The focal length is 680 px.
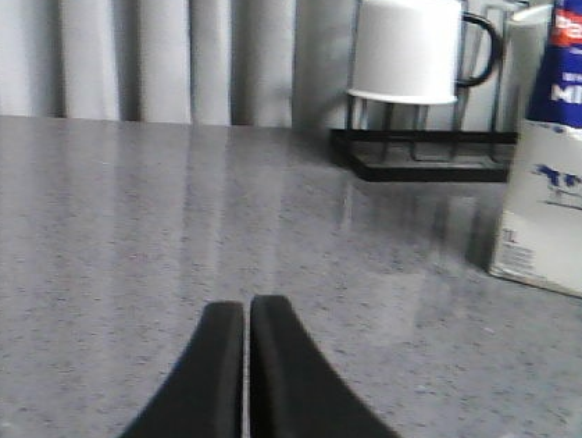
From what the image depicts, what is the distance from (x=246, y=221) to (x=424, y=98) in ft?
0.650

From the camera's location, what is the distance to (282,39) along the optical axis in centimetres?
77.4

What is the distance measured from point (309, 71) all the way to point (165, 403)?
0.747m

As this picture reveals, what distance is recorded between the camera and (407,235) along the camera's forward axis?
52.1cm

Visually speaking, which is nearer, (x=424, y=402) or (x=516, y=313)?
(x=424, y=402)

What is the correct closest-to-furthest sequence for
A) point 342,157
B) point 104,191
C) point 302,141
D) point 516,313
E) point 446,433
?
point 446,433 < point 516,313 < point 104,191 < point 342,157 < point 302,141

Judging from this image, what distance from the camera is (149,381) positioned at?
32.7cm

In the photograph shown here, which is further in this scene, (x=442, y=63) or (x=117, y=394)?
(x=442, y=63)

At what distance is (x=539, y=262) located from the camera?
45.4 cm

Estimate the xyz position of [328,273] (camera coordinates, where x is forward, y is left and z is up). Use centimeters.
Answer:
(45.1, -2.4, -3.5)

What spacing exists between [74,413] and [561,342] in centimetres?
26.6

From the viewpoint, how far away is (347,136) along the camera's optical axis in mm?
732

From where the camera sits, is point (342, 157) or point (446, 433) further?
point (342, 157)

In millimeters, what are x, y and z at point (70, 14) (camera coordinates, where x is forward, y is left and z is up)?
(717, 239, 220)

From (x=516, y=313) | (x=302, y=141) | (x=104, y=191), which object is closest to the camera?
(x=516, y=313)

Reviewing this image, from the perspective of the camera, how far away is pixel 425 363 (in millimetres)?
365

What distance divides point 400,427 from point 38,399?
163mm

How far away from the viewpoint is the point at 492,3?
66.9 cm

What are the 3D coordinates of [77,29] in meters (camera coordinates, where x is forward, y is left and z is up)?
(0.723, 0.233, 0.206)

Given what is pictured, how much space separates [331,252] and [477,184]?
22.9cm

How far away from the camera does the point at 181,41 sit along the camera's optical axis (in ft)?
2.466

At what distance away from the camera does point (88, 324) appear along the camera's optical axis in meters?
0.367
